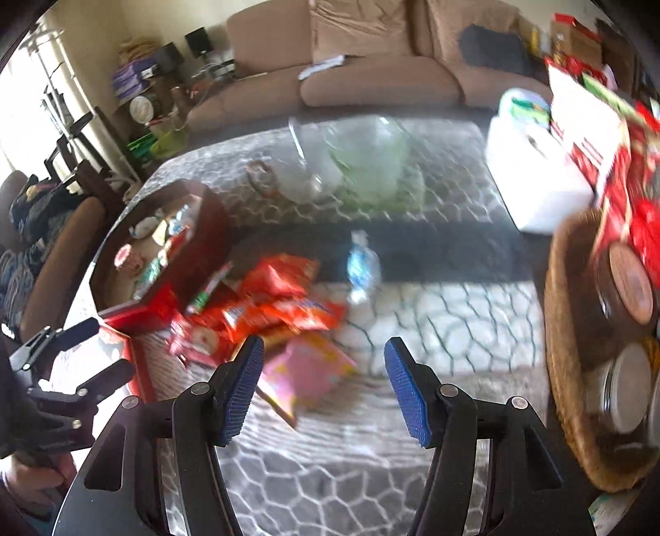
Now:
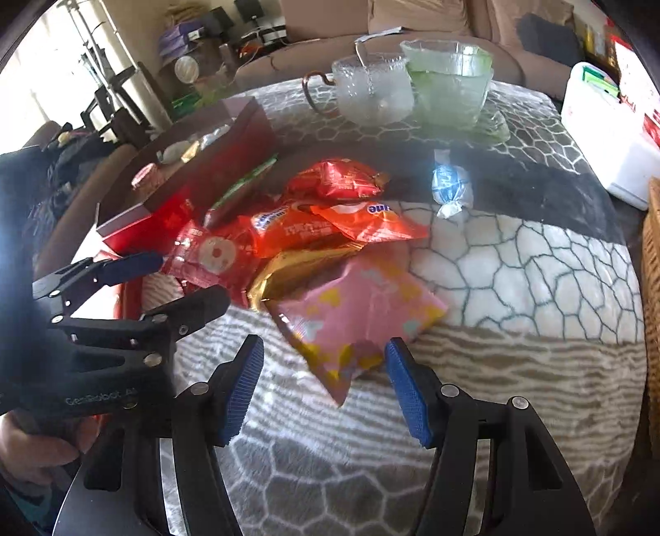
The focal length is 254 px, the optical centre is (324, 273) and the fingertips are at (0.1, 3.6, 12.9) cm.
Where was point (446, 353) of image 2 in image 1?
[359, 392]
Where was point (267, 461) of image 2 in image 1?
[260, 466]
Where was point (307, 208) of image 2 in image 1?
[260, 305]
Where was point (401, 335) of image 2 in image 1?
[327, 385]
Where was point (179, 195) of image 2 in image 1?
[164, 289]
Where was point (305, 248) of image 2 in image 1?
[262, 333]
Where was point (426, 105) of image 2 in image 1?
[350, 183]
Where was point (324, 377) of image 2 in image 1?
[283, 414]
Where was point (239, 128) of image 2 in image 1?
[200, 228]
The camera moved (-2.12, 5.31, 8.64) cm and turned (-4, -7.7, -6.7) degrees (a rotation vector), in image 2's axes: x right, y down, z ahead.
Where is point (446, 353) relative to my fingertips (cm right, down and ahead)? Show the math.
In image 1: (359, 392)
Lens distortion: too large to triangulate
Estimated depth ≈ 12.7 cm
Right of the camera ≈ 6.9 cm
Down from the camera ≈ 4.5 cm
Offset = (right, down, depth) - fingertips = (6.9, 4.5, 12.7) - (0.1, 3.6, 12.9) = (6.8, 0.9, -0.2) cm
Between the fingers? no
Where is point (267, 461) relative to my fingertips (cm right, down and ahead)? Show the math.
In image 1: (260, 466)
Lens distortion: too large to triangulate
Estimated depth ≈ 11.6 cm
Right of the camera ≈ -3.4 cm
Down from the camera ≈ 11.0 cm
Offset = (right, down, depth) - fingertips = (-3.4, 11.0, 11.6) - (0.1, 3.6, 12.9) = (-3.5, 7.4, -1.3) cm
Between the fingers? no
